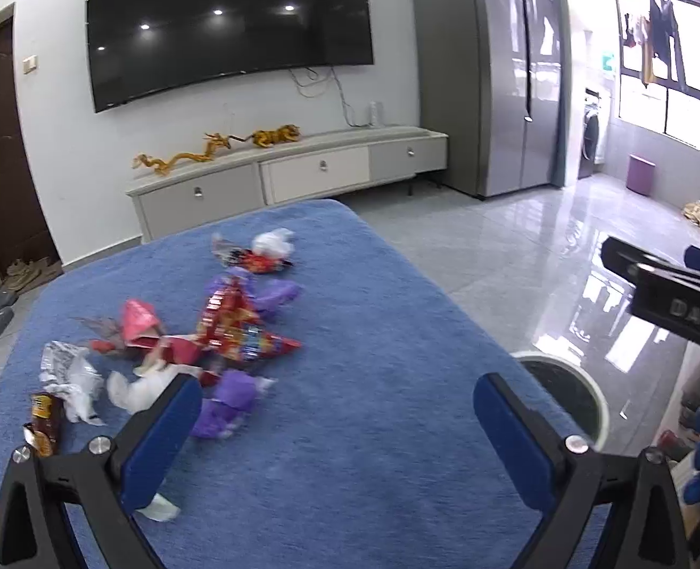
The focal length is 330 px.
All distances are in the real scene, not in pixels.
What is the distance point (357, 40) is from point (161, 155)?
1267mm

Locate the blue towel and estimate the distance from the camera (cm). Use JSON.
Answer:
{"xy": [396, 347], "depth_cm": 28.2}

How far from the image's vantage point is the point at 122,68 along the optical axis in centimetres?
100.7

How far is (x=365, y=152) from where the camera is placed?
5.459 ft

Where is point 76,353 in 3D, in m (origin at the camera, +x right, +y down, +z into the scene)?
(-0.274, 0.071, 0.238)

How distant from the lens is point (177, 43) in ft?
3.571

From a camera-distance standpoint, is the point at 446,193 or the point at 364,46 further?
the point at 446,193

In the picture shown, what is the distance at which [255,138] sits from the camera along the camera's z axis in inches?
58.98

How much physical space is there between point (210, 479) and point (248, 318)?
0.438 feet

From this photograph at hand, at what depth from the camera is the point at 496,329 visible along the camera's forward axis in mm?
959

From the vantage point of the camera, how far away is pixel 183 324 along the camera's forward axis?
322 millimetres

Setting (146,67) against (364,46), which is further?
(364,46)

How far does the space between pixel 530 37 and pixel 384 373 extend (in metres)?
2.260

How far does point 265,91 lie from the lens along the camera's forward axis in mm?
1494

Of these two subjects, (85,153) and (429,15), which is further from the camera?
(429,15)

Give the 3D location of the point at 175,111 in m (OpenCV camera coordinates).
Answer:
(-0.875, -0.877, 1.314)

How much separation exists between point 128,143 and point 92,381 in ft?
5.183

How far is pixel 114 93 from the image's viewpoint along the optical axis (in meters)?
1.049
